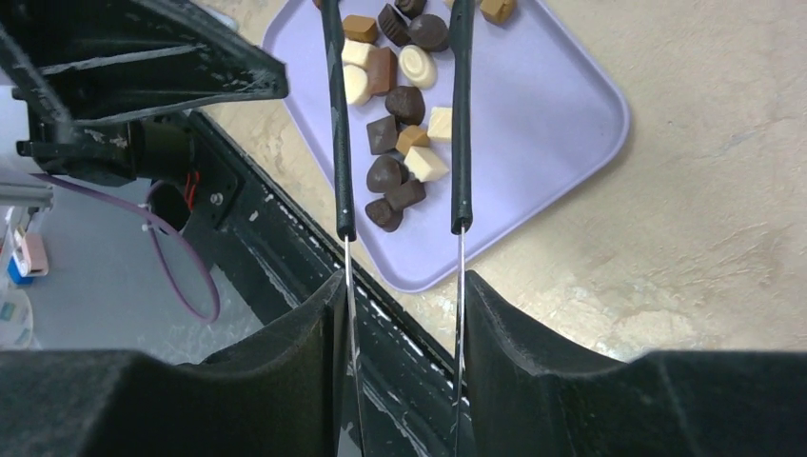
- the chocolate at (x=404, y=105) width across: 3.2 cm
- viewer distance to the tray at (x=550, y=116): 28.9 cm
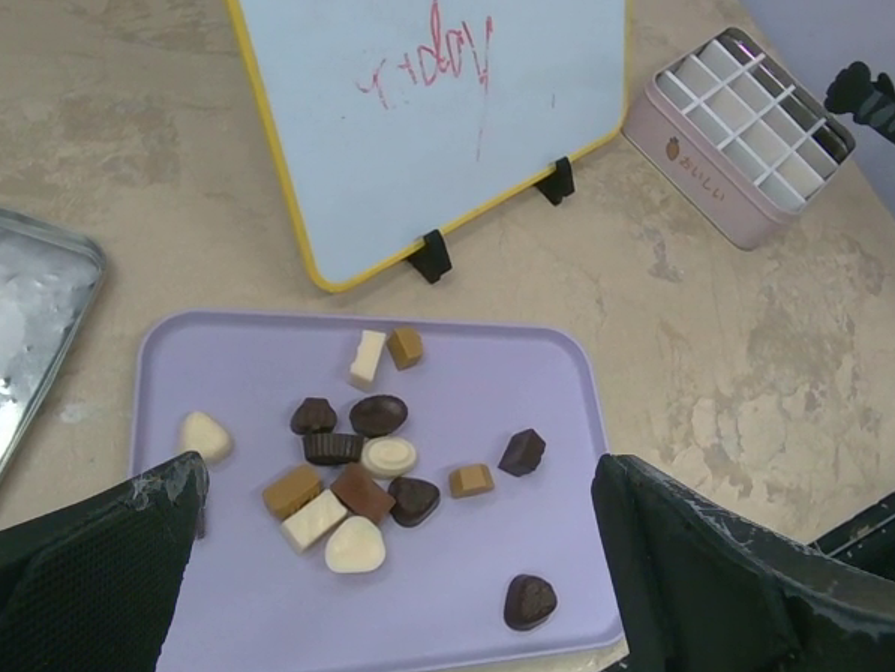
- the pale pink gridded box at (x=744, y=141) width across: 17.9 cm
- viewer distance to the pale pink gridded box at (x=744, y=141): 58.9 cm
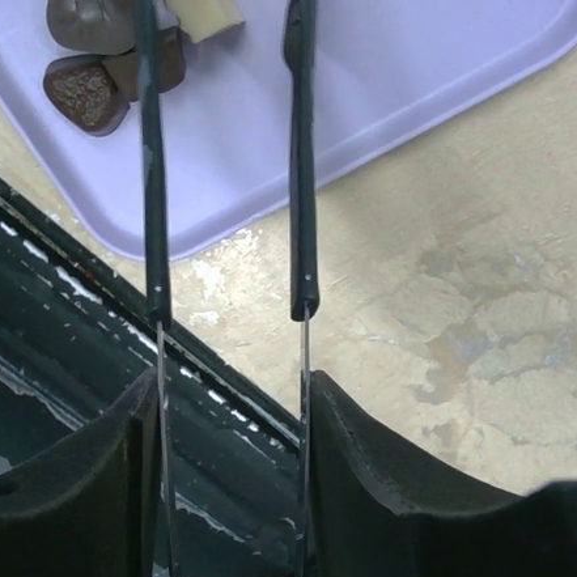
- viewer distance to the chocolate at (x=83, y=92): 21.1 cm
